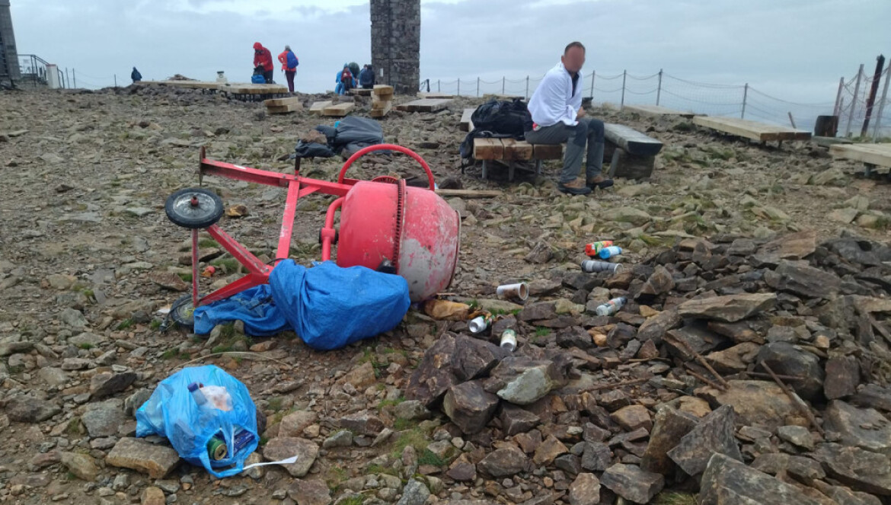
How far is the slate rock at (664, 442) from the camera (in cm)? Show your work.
Endpoints: (679, 410), (652, 472)
True size ≈ 26.4 cm
Size in pixels = sqrt((679 - 652)^2 + (472 - 410)^2) = 68 px
Focal length ≈ 570 px
Distance = focal length * true size / size in pixels = 570 * 26.4 / 68 = 221.3 cm
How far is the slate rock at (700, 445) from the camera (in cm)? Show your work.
Endpoints: (667, 453), (735, 432)
True size ≈ 26.8 cm
Size in pixels = sqrt((735 - 667)^2 + (453 - 432)^2) = 71 px
Distance = focal length * true size / size in pixels = 570 * 26.8 / 71 = 215.2 cm
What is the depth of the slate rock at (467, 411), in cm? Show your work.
Endpoints: (450, 387), (488, 421)
True size ≈ 23.1 cm
Size in pixels = sqrt((488 - 450)^2 + (421 - 387)^2) = 51 px
Distance = focal length * true size / size in pixels = 570 * 23.1 / 51 = 258.2 cm
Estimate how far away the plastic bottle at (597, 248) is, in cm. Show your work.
Endpoints: (584, 250), (613, 244)
True size ≈ 25.2 cm
Size in pixels = sqrt((613 - 584)^2 + (250 - 244)^2) = 30 px
Distance = focal length * true size / size in pixels = 570 * 25.2 / 30 = 478.8 cm
